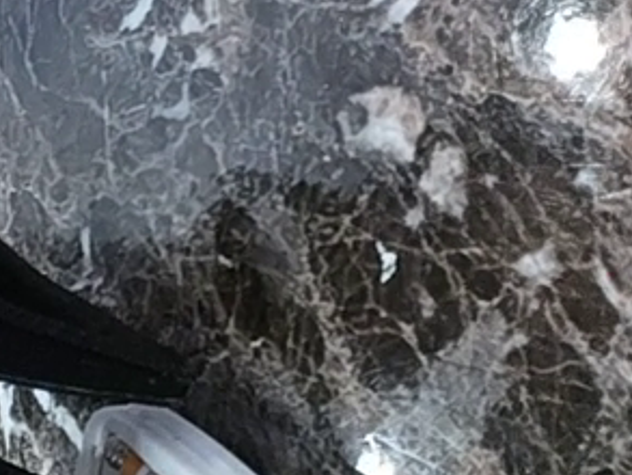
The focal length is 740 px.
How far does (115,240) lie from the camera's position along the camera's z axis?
160 mm

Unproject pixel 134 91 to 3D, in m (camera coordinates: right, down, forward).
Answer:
(-0.040, -0.033, 0.161)

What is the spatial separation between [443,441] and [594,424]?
2.4cm

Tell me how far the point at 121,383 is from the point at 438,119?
64 mm

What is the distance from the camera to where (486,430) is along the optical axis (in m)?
0.10

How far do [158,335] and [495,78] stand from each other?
84 mm

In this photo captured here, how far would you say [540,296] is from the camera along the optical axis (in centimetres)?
10.1

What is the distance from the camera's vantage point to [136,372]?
4.43 inches

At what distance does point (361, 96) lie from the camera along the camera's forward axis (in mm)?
123

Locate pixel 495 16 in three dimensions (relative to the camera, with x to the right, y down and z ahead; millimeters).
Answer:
(28, -33, 108)

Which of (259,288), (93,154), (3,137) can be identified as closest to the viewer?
(259,288)

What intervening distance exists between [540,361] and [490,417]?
0.01 m

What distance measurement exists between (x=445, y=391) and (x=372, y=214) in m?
0.03

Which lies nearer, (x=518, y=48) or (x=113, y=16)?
(x=518, y=48)

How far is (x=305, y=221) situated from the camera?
0.13 m

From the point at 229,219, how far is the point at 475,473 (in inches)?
2.58

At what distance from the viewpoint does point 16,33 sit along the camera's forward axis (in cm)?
20.0

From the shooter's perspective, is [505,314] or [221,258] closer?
[505,314]

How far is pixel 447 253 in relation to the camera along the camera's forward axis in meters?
0.11

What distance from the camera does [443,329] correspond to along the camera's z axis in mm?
110

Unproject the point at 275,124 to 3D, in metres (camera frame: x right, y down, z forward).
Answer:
(-0.007, -0.021, 0.134)

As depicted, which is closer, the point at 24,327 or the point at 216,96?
the point at 24,327

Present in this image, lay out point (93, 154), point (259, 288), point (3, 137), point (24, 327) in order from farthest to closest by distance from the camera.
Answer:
point (3, 137) > point (93, 154) > point (259, 288) > point (24, 327)
